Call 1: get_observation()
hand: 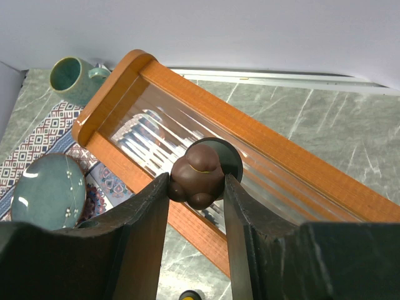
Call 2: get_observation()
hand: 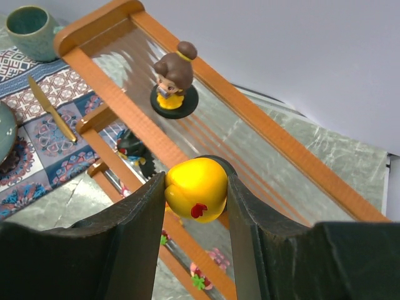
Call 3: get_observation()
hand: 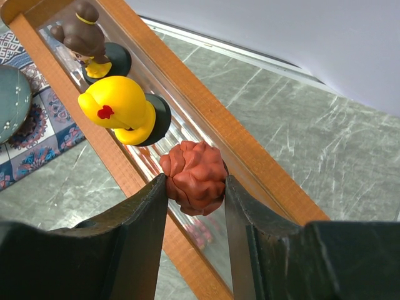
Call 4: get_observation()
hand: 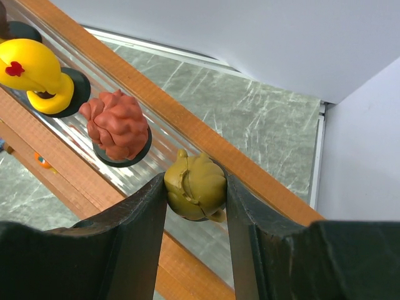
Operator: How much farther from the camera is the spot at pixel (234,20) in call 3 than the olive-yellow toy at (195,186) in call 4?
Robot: 382 millimetres
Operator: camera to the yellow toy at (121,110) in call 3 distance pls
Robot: approximately 149 millimetres
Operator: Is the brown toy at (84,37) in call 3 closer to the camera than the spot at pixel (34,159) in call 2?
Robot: yes
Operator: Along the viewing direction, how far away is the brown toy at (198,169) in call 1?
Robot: approximately 130 millimetres
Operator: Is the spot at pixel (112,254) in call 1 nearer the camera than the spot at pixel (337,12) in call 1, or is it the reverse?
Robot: the spot at pixel (112,254) in call 1
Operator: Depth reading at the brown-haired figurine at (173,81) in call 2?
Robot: approximately 190 millimetres
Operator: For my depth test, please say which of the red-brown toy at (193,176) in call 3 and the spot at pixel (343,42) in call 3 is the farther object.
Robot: the spot at pixel (343,42) in call 3
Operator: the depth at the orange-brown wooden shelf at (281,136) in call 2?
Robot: approximately 229 millimetres
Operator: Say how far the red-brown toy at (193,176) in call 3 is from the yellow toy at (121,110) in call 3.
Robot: approximately 61 millimetres
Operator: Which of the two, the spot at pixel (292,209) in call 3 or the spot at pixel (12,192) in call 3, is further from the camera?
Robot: the spot at pixel (12,192) in call 3
